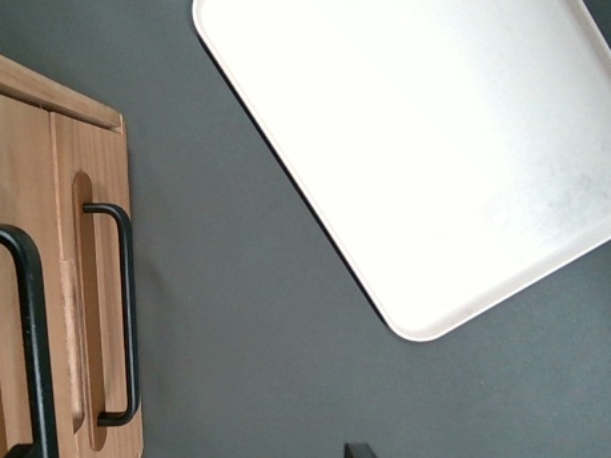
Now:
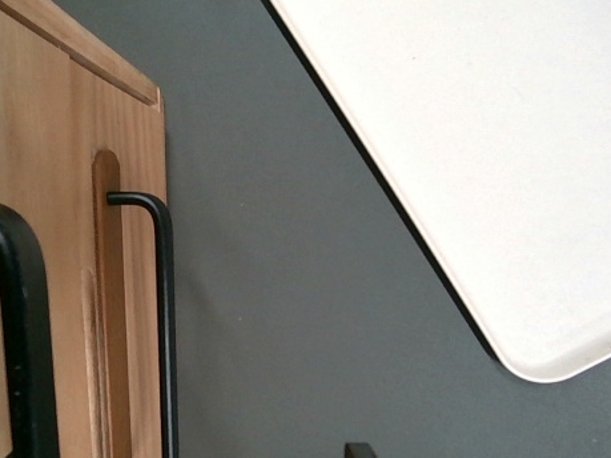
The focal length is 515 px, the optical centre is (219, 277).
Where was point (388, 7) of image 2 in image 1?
[298, 53]
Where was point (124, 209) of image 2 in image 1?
[95, 216]
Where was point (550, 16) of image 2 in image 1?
[418, 63]
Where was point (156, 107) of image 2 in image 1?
[119, 129]
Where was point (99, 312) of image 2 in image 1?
[76, 291]
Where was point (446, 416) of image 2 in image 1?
[351, 369]
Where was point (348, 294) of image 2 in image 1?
[273, 276]
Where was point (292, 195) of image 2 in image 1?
[228, 198]
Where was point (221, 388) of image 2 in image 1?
[176, 352]
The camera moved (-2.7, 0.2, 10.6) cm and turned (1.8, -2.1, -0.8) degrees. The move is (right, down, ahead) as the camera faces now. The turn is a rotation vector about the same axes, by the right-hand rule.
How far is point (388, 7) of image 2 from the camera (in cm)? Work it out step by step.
Same point in image 1: (298, 53)
Lens distortion: small
With the camera's turn undone = (298, 53) rotated by (-1.8, 2.1, 0.8) degrees = (319, 72)
Parallax in x = 319 - 388 = -69 px
Pixels from centre = 319 - 219 = 100 px
Depth = (focal length * move right - pixels from centre * move ahead) / parallax = (515 * (-2.7) - 100 * 10.6) / (-69) = (-1390.5 - 1060) / (-69) = -2450.5 / (-69) = 35.5 cm
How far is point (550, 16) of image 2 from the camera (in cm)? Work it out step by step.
Same point in image 1: (418, 63)
Lens distortion: small
With the camera's turn undone = (418, 63) rotated by (-1.8, 2.1, 0.8) degrees = (440, 82)
Parallax in x = 440 - 550 = -110 px
Pixels from centre = 440 - 219 = 221 px
Depth = (focal length * move right - pixels from centre * move ahead) / parallax = (515 * (-2.7) - 221 * 10.6) / (-110) = (-1390.5 - 2342.6) / (-110) = -3733.1 / (-110) = 33.9 cm
